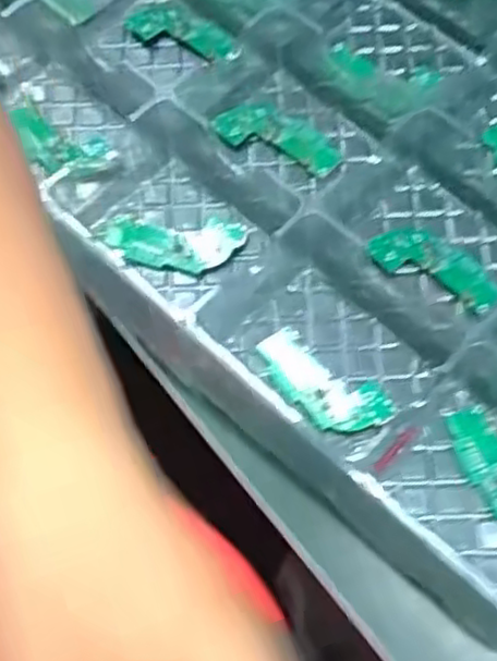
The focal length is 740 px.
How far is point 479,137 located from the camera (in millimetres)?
372

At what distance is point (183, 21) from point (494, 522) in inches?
11.92

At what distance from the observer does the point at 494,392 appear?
0.307m

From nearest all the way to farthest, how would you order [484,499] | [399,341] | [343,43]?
[484,499], [399,341], [343,43]

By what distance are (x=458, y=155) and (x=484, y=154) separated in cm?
1.3

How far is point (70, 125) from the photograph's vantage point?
0.389m

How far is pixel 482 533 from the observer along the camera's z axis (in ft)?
0.933

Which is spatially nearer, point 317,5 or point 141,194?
point 141,194

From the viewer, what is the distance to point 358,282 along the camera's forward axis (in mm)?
339

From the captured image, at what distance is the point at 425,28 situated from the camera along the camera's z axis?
40.5 centimetres

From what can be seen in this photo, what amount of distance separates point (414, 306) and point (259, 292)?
0.070 metres

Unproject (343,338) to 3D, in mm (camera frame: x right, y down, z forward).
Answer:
(43, 4, 329)

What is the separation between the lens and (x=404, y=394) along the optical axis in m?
0.312

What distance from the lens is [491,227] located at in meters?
0.349

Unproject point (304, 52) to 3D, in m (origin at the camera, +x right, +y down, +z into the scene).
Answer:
(0.030, -0.141, 0.400)

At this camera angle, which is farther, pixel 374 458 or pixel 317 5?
pixel 317 5

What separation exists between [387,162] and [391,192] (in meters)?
0.015

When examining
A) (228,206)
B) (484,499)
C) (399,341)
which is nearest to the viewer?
(484,499)

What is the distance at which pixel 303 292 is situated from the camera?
1.114ft

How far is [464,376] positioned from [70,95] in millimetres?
244

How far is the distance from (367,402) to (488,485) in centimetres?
6.0

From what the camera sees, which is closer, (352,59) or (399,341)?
(399,341)

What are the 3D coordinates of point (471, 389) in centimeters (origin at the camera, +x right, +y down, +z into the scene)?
(9.5, 2.5, 30.9)
